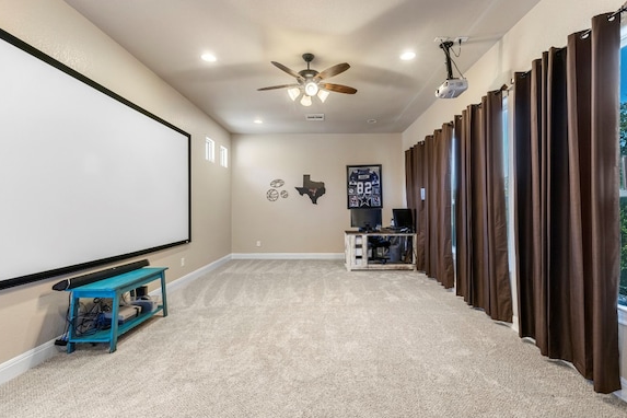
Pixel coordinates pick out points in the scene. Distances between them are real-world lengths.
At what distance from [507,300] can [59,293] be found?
13.3 ft

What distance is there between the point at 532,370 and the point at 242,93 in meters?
4.59

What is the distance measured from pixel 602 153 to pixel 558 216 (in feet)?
1.81

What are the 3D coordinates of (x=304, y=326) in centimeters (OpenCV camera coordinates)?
(-8, 117, 295)

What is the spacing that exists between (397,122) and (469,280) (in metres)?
3.71

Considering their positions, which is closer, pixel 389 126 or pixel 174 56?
pixel 174 56

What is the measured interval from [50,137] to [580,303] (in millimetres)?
4070

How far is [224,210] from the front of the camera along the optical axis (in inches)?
259

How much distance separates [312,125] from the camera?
6.23m

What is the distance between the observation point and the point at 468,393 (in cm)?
185

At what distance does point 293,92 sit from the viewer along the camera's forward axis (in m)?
3.50

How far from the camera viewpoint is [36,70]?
90.2 inches

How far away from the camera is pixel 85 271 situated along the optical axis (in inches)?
110

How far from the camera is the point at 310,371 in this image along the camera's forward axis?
213cm

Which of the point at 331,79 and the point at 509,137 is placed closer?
the point at 509,137

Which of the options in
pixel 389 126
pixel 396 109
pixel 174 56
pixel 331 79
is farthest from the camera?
pixel 389 126

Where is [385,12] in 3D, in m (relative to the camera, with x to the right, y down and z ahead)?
(0.65, -1.75, 2.60)

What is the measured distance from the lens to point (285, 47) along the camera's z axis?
3.17 meters

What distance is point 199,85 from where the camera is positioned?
4219 mm

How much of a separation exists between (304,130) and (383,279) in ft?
12.2

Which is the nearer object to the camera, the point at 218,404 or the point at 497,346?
the point at 218,404

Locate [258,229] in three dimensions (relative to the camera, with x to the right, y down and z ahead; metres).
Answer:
(-1.29, 0.48, 7.03)

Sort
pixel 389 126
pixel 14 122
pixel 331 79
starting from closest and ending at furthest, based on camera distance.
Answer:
pixel 14 122 < pixel 331 79 < pixel 389 126
